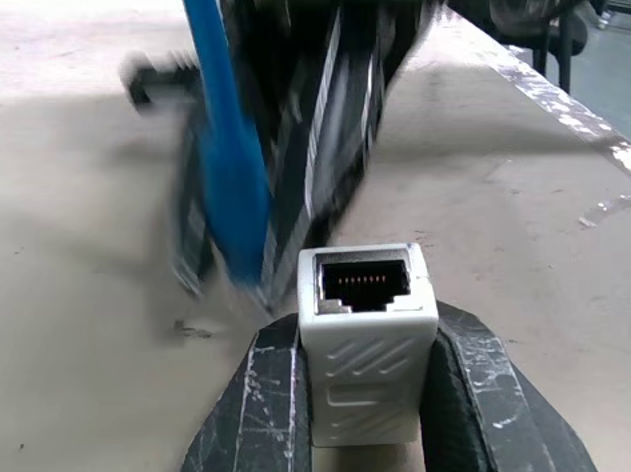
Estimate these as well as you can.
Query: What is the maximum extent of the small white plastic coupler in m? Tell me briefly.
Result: 0.035 m end to end.
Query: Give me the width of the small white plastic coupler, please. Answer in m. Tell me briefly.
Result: 0.019 m or so.
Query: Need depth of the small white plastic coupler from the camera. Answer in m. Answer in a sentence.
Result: The small white plastic coupler sits about 0.078 m away.
